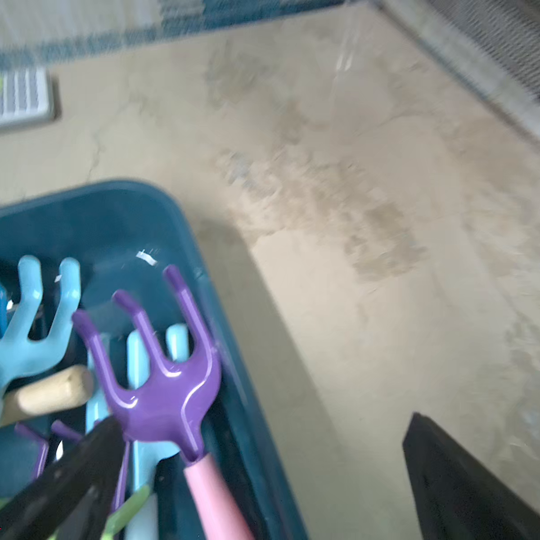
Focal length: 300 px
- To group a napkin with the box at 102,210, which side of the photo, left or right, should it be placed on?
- Left
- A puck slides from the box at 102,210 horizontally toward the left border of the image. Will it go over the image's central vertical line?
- No
